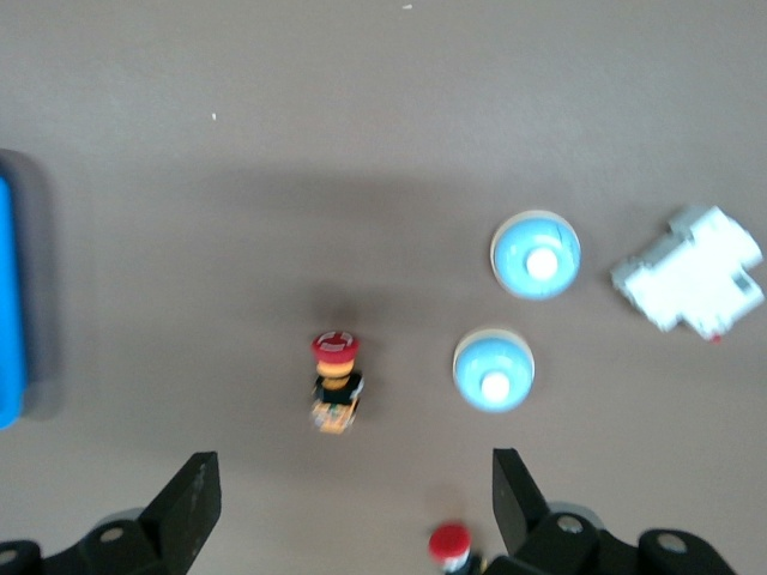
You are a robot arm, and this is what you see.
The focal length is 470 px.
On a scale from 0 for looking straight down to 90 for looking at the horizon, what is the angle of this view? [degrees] 18
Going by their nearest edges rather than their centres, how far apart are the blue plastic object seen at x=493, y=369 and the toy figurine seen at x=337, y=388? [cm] 7.5
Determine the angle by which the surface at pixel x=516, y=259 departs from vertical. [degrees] 61
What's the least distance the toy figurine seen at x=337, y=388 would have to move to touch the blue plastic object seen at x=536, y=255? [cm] 11.9
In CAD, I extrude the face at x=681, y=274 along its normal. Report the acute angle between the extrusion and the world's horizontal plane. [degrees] 88
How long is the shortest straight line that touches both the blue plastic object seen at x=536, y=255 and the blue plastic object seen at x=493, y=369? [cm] 3.4
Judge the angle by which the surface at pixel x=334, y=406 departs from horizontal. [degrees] 4
